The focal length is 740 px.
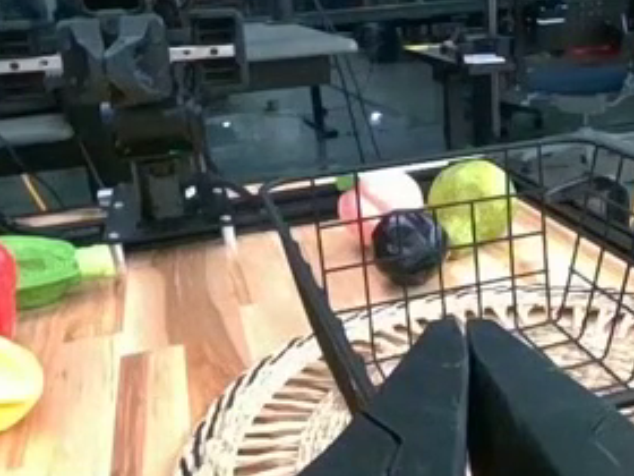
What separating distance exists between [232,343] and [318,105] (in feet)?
10.01

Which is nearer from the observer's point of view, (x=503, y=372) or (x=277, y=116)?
(x=503, y=372)

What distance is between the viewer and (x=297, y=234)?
71.6 centimetres

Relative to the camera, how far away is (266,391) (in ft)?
1.50

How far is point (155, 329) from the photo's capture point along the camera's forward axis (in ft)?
1.85

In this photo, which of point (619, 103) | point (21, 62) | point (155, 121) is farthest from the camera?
point (619, 103)

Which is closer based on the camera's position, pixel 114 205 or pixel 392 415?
pixel 392 415

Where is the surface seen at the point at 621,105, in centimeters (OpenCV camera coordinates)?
(154.3, -67.2, 356.7)

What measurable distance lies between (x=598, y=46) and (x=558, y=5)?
0.667ft

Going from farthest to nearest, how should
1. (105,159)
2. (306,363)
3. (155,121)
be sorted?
1. (105,159)
2. (155,121)
3. (306,363)

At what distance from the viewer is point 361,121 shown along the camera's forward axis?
359.4cm

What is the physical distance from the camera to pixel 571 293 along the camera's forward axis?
1.754 feet

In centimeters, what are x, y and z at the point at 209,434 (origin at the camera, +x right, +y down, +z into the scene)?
(-5.8, 10.8, 42.0)

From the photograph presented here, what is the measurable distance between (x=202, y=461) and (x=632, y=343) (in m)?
0.28

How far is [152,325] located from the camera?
571 millimetres

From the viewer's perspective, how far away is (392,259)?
54.5 cm

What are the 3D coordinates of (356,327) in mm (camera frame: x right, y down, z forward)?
(29, 63, 522)

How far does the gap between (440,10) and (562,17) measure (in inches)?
57.70

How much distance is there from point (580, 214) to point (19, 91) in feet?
1.56

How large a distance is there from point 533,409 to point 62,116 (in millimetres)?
1112

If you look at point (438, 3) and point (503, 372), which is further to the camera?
point (438, 3)

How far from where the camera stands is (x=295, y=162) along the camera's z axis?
12.012 ft

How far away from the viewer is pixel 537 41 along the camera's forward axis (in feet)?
7.33
